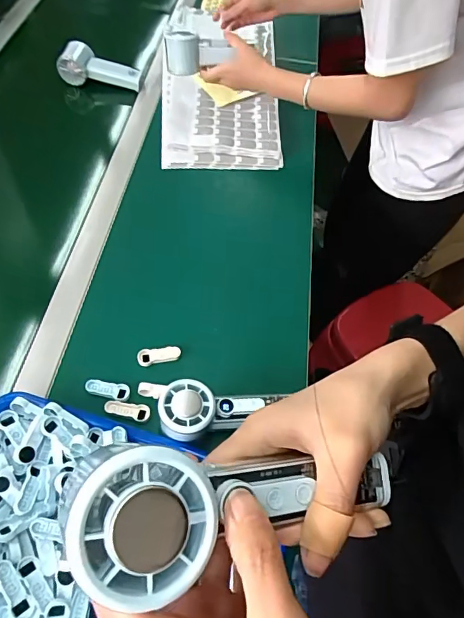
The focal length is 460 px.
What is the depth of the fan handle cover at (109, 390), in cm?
52.9
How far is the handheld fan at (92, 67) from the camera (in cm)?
84.6
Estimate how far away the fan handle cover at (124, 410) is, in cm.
51.7
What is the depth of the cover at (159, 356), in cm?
55.4
